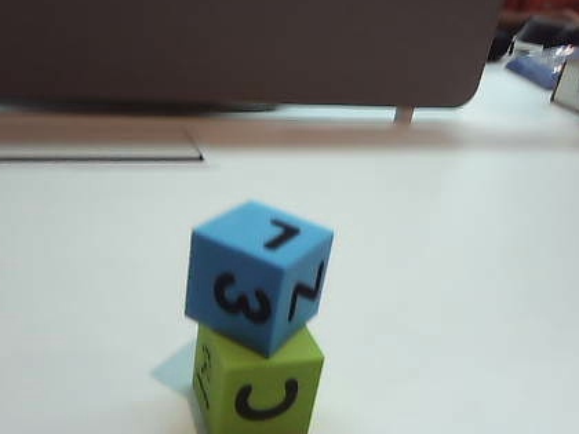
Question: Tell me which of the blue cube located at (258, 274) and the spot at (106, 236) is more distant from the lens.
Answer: spot at (106, 236)

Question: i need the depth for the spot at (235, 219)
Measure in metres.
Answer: 0.299

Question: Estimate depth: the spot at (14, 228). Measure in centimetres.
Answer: 46.0

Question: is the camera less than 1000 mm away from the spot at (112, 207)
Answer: Yes.

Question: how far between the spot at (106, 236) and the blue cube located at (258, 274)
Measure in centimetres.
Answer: 23.1

